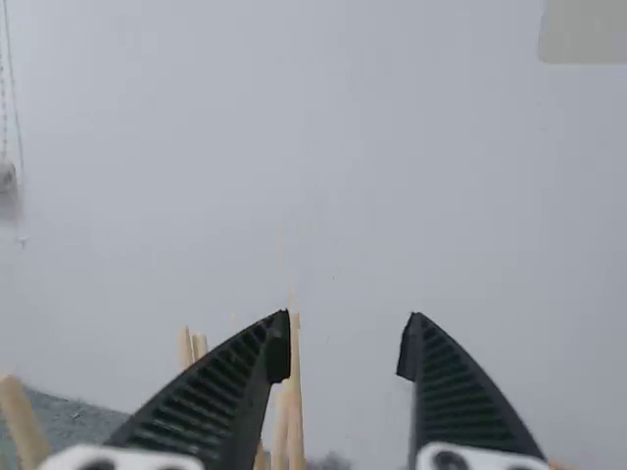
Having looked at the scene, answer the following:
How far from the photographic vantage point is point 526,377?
13.88 inches

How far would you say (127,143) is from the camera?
44.3 cm

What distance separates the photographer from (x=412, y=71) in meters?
0.34

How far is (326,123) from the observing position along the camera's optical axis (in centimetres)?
37.4

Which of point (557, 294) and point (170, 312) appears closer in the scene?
point (557, 294)

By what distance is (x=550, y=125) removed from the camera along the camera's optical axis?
313 mm

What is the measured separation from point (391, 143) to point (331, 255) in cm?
11.1

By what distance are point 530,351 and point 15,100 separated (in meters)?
0.57

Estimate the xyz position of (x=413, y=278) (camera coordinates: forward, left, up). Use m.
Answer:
(0.372, -0.077, -0.036)

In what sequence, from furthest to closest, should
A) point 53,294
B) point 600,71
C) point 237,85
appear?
1. point 53,294
2. point 237,85
3. point 600,71

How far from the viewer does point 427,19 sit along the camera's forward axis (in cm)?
33.0

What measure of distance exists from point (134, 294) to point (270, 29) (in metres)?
0.31

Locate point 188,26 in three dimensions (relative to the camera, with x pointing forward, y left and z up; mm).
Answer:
(398, 120, 187)

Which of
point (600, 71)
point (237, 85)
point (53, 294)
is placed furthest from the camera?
point (53, 294)

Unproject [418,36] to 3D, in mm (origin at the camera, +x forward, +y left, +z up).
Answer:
(335, -73, 150)

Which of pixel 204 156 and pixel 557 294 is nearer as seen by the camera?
pixel 557 294

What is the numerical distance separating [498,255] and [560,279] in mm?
46

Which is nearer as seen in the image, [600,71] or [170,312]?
[600,71]

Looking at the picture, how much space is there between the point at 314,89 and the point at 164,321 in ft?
0.96

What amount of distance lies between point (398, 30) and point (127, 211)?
12.47 inches

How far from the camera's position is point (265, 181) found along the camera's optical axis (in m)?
0.41

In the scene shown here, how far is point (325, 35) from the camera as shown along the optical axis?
1.184 feet

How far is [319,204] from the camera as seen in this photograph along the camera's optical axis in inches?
15.34
